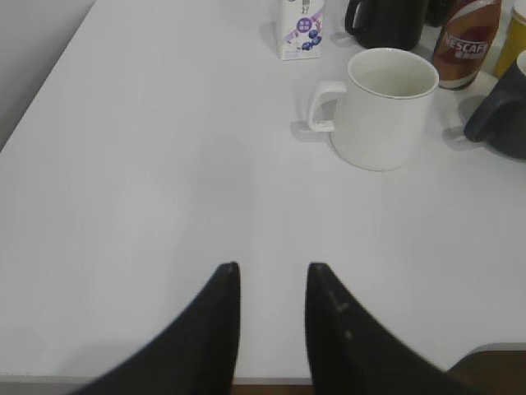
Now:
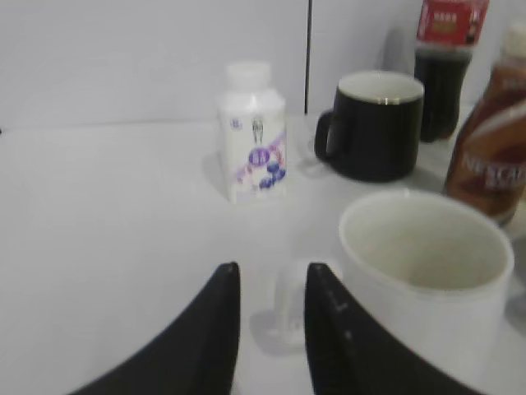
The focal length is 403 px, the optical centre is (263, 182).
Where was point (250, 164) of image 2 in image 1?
[297, 30]
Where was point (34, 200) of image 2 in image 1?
[145, 45]
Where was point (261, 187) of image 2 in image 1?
[303, 49]
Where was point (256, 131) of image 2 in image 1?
[304, 5]
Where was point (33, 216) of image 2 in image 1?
[148, 55]
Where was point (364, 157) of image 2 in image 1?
[380, 32]
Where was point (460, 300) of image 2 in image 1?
[402, 103]
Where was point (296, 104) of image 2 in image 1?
out of view
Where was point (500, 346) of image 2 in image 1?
[432, 146]
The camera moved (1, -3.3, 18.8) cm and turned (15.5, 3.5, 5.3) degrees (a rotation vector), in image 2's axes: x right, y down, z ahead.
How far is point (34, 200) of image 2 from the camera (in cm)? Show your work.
In image 1: (145, 45)
Lens distortion: small
Without the rotation = (145, 45) rotated by (-15.5, -3.5, -5.3) degrees = (117, 169)
Parallax in x = 117 - 34 = 83 px
Pixels from centre = 117 - 263 = -146 px
Depth = (focal length * move right - pixels from centre * move ahead) / parallax = (403 * 1 - (-146) * 18.8) / 83 = (403 - (-2744.8)) / 83 = 3147.8 / 83 = 37.9 cm
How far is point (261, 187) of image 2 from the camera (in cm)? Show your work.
In image 1: (303, 49)
Lens distortion: small
Without the rotation = (303, 49) rotated by (-15.5, -3.5, -5.3) degrees = (270, 161)
Parallax in y = 161 - 187 = -26 px
Pixels from centre = 161 - 182 = -21 px
Depth = (focal length * move down - pixels from centre * move ahead) / parallax = (403 * (-3.3) - (-21) * 18.8) / (-26) = (-1329.9 - (-394.8)) / (-26) = -935.1 / (-26) = 36.0 cm
